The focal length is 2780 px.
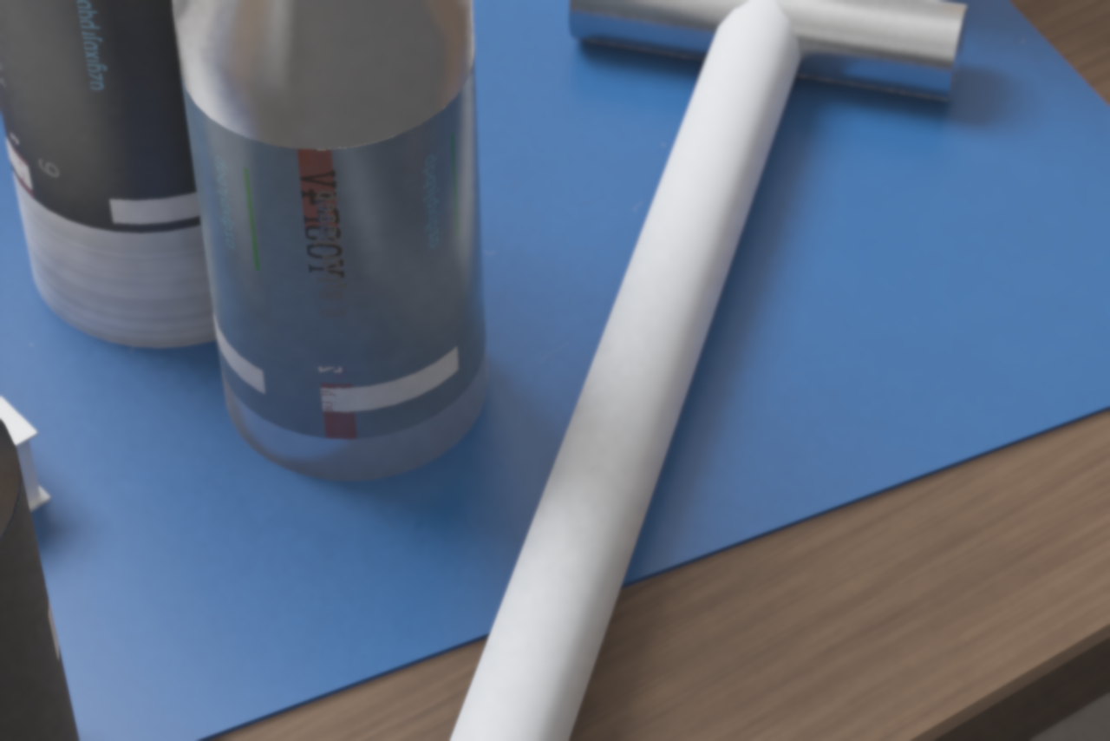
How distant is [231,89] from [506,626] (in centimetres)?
13.4

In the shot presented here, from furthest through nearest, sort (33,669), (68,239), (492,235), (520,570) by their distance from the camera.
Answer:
(492,235)
(68,239)
(520,570)
(33,669)

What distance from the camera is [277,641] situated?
2.139 feet

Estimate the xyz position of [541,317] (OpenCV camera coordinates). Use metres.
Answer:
(-0.004, -0.014, 0.728)

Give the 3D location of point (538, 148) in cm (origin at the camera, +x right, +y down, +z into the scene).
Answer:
(-0.4, -6.2, 77.5)

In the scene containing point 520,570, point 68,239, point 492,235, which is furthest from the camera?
point 492,235

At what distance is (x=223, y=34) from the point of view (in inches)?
23.71

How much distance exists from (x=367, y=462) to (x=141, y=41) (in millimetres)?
116

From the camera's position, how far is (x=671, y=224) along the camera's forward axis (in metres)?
0.715

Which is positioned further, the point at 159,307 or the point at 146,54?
the point at 159,307

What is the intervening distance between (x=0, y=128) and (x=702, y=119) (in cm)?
20.0

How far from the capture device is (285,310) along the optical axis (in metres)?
0.649

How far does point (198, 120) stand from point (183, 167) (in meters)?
0.056

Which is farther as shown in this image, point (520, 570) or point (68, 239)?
point (68, 239)

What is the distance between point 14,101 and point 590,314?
0.519ft

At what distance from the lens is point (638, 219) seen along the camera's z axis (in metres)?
0.754

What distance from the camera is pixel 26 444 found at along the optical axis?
67.0 cm

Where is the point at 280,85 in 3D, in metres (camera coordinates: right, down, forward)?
(-0.059, -0.061, 0.600)

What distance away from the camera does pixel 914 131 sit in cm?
77.9

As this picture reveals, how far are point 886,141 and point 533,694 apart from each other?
23.5 cm

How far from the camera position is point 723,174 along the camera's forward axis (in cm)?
73.0

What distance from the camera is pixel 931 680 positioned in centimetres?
64.4

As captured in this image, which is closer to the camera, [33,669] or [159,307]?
[33,669]
